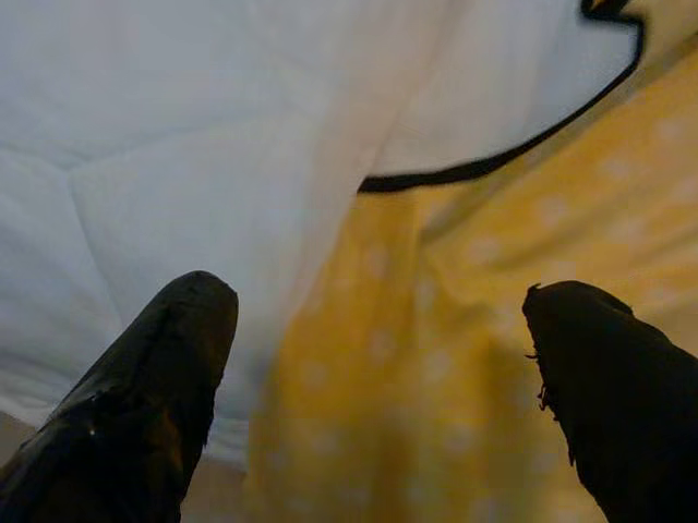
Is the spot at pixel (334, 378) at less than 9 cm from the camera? Nope.
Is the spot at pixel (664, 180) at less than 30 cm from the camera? Yep.
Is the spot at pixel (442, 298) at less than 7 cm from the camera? Nope.
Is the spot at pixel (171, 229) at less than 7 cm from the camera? Nope.
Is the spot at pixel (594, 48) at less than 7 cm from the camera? Nope.
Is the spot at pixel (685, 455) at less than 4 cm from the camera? Nope.
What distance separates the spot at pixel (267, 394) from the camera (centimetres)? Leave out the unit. 16.6
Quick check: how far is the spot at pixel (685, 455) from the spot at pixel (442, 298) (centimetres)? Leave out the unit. 10.2
